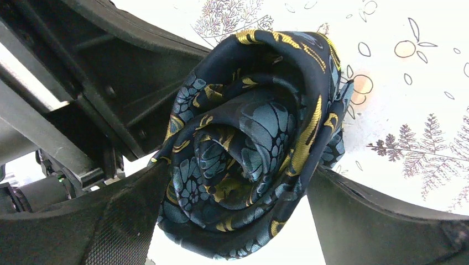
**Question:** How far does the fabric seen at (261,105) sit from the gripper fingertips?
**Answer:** Roughly 57 mm.

